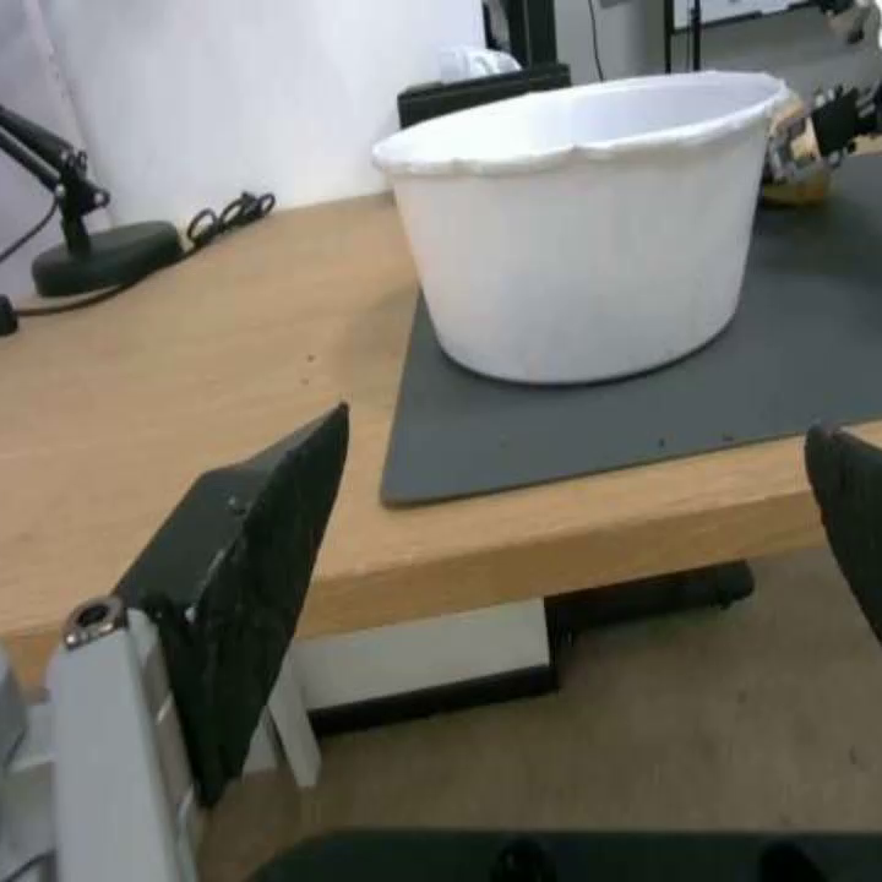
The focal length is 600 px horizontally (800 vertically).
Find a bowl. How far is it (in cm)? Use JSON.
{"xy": [578, 257], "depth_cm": 26.6}
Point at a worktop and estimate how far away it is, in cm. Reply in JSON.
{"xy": [126, 418], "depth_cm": 36.2}
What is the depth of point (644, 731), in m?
1.09
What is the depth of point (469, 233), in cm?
27.5
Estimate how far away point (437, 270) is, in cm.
30.4
